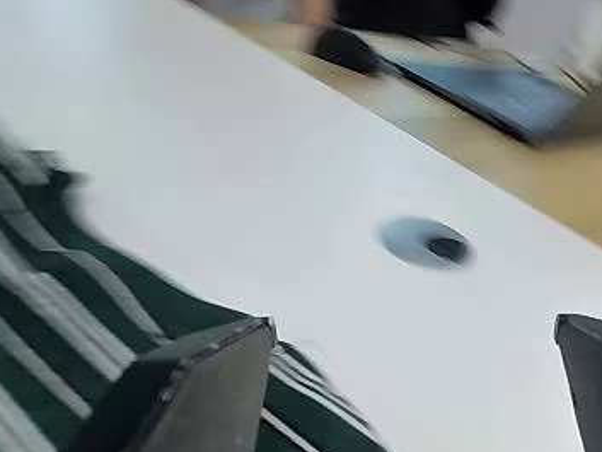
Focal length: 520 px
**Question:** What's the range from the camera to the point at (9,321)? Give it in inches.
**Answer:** 8.4 in

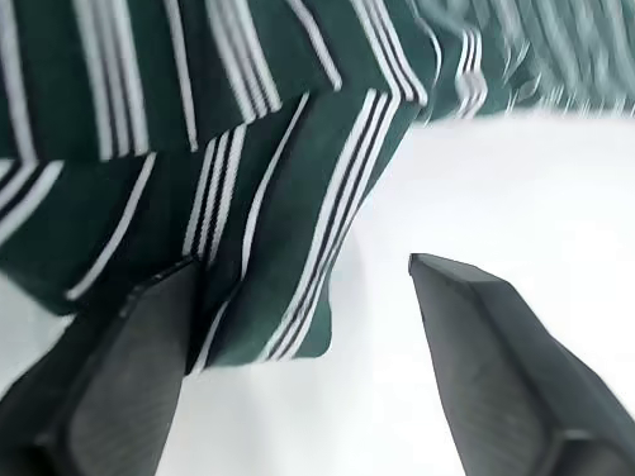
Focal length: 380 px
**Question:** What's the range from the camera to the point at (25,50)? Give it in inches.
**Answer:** 3.2 in

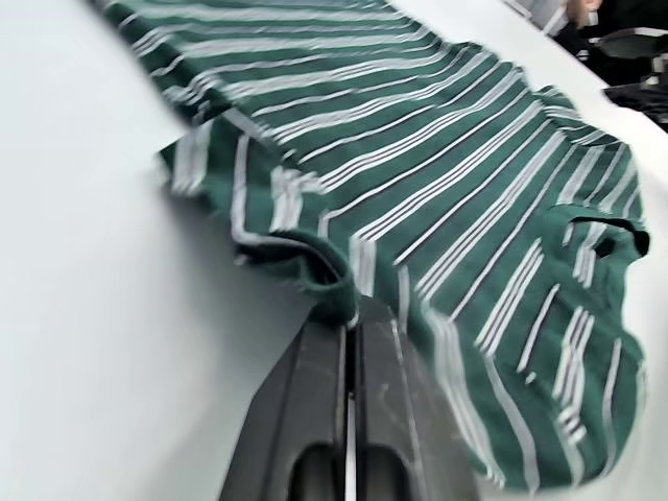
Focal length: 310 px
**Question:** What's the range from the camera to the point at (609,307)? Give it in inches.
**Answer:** 7.5 in

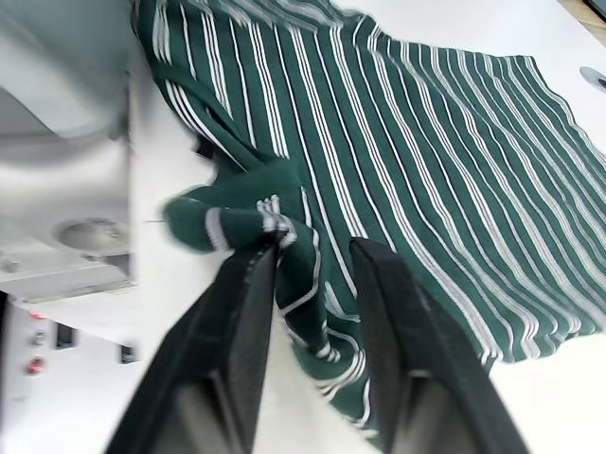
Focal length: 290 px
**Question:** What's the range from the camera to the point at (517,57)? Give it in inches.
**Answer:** 14.3 in

